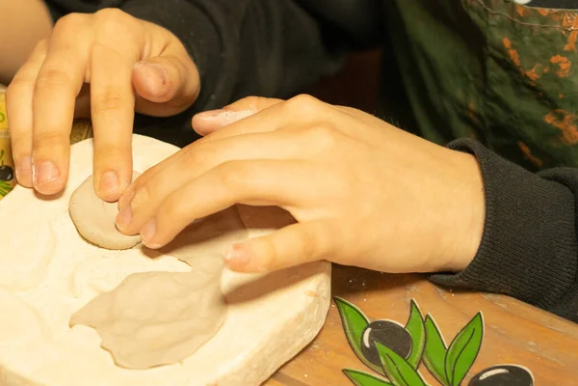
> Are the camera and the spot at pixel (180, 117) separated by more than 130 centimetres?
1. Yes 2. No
2
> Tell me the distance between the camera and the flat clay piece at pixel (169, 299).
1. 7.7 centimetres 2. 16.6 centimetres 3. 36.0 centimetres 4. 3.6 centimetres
3
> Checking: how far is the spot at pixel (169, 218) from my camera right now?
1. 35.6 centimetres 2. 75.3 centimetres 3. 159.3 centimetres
1
